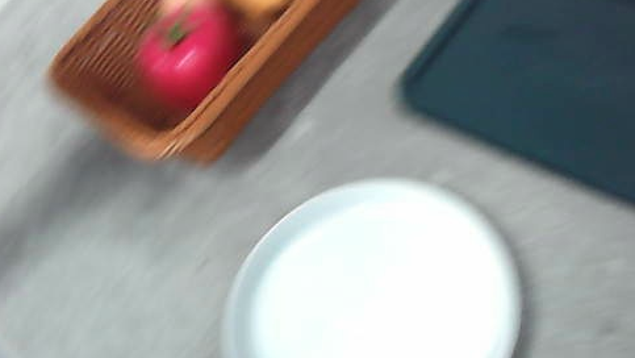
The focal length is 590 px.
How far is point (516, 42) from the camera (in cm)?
43.9
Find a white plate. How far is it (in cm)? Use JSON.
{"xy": [381, 291], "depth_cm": 38.7}
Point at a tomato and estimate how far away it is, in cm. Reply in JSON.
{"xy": [188, 49], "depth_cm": 46.7}
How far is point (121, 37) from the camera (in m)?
0.537
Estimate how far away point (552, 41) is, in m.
0.429
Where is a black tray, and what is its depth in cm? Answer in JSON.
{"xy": [606, 80], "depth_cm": 40.0}
